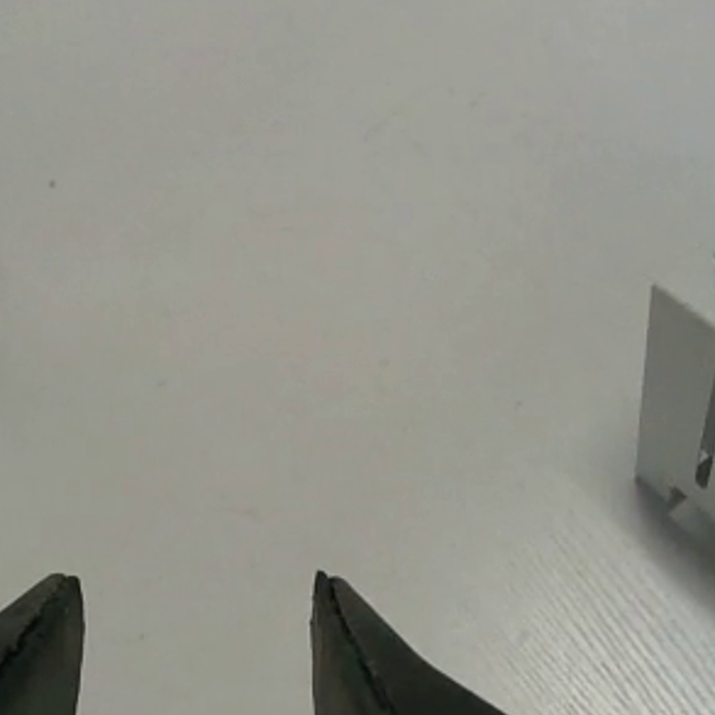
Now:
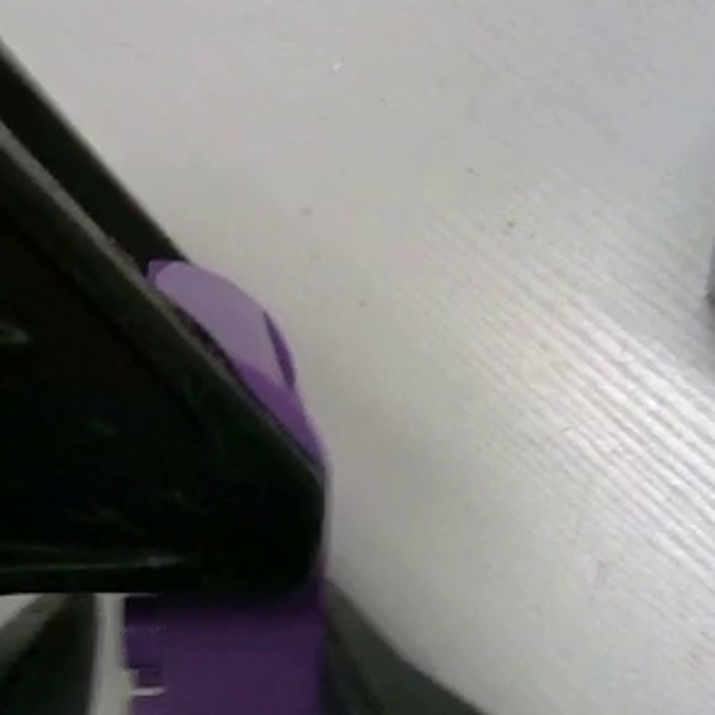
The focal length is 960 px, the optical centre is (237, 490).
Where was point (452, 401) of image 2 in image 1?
[449, 505]
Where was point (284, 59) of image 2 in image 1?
[395, 265]
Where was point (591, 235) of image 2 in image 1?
[569, 422]
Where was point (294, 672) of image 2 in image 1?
moved
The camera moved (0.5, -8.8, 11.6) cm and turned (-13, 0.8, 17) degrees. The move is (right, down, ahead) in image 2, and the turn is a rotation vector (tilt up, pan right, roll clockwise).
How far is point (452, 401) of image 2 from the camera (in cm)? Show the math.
Same point in image 1: (449, 505)
Lens distortion: small
With the camera's turn undone = (449, 505) rotated by (13, -0.8, -17) degrees = (403, 224)
Disparity in y = 224 - 401 = -177 px
Pixels from centre = 224 - 490 = -266 px
Depth = (focal length * move down - pixels from centre * move ahead) / disparity = (960 * (-8.8) - (-266) * 11.6) / (-177) = (-8448 - (-3085.6)) / (-177) = -5362.4 / (-177) = 30.3 cm
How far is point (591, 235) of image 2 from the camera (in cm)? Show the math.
Same point in image 1: (569, 422)
Lens distortion: small
With the camera's turn undone = (569, 422) rotated by (13, -0.8, -17) degrees = (503, 100)
Disparity in y = 100 - 235 = -135 px
Pixels from centre = 100 - 490 = -390 px
Depth = (focal length * move down - pixels from centre * move ahead) / disparity = (960 * (-8.8) - (-390) * 11.6) / (-135) = (-8448 - (-4524)) / (-135) = -3924 / (-135) = 29.1 cm
